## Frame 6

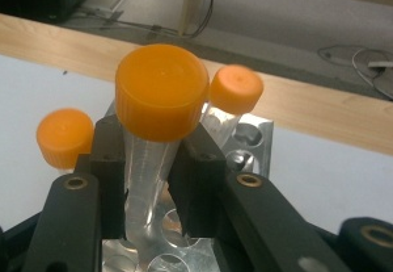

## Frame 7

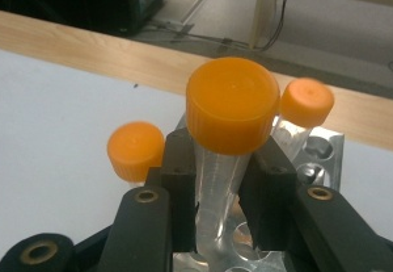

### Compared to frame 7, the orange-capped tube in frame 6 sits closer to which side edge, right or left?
Left

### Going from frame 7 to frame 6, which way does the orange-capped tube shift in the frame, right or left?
Left

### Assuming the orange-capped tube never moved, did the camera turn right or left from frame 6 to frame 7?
Left

